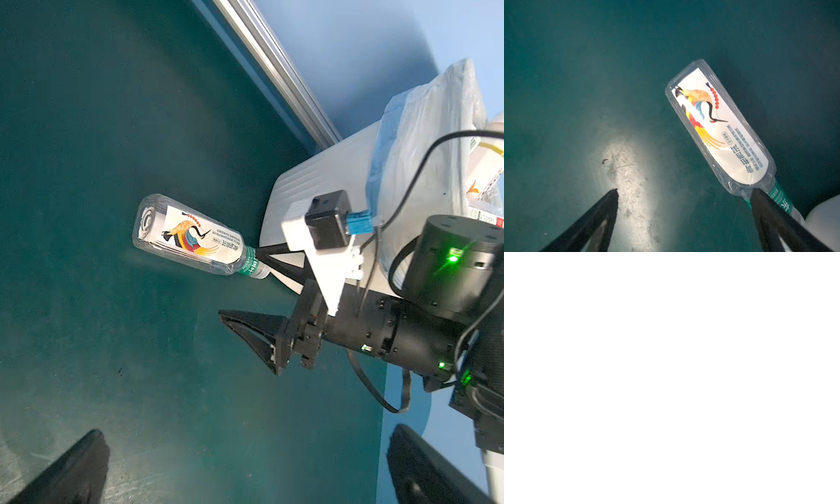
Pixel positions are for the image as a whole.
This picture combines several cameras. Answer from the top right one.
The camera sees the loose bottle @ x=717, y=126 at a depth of 134 millimetres.
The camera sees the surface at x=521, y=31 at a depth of 277 millimetres.
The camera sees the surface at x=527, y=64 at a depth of 268 millimetres.
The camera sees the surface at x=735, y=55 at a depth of 197 millimetres.
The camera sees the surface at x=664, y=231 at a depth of 206 millimetres.
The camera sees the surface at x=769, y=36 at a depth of 189 millimetres.
